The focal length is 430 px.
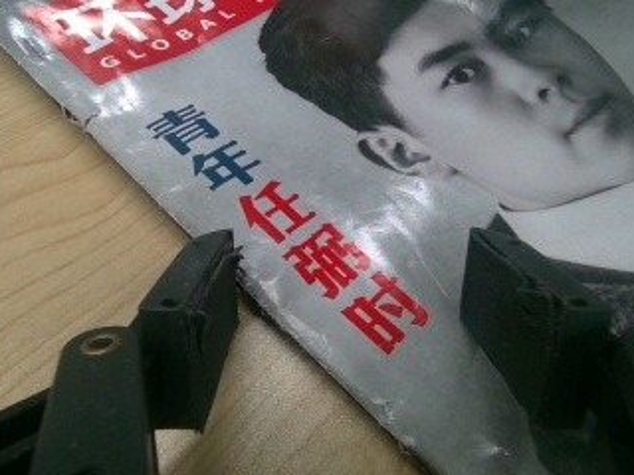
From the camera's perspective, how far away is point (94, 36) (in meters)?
0.14

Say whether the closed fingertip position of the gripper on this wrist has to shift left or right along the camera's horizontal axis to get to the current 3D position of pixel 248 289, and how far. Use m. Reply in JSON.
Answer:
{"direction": "left", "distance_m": 0.023}

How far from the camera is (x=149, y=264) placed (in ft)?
0.37

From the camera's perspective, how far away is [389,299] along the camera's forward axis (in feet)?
0.35

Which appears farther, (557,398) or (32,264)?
(32,264)

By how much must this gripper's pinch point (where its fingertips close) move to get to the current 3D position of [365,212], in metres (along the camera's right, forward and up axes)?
(0.007, 0.007, 0.014)

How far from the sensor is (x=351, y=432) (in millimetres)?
96

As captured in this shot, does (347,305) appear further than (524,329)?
Yes

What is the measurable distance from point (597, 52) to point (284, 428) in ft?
0.57

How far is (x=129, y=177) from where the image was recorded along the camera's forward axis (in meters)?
0.13

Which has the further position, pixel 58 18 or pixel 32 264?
pixel 58 18

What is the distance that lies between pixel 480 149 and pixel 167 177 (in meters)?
0.09

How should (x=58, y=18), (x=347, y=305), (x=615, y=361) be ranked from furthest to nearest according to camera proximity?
(x=58, y=18), (x=347, y=305), (x=615, y=361)

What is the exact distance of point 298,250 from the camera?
0.11m

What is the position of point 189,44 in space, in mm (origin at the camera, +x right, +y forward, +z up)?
(-45, 150, 68)

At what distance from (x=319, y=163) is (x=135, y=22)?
0.09 meters

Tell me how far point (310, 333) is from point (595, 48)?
0.518ft

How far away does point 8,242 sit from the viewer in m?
0.11

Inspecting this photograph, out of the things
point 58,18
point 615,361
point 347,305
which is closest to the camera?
point 615,361

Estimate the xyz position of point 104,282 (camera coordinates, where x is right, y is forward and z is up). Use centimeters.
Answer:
(-5.5, 10.9, -1.2)

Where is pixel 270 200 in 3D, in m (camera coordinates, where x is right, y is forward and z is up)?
(-0.013, 0.118, 0.010)

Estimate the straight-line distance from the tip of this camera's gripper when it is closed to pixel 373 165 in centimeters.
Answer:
3.4

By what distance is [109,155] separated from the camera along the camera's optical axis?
121mm

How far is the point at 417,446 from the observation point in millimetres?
91

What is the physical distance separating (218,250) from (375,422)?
5.3cm

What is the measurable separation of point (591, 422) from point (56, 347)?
11.5cm

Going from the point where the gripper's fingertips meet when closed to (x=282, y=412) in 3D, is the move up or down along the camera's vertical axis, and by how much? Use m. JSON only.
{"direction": "down", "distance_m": 0.032}
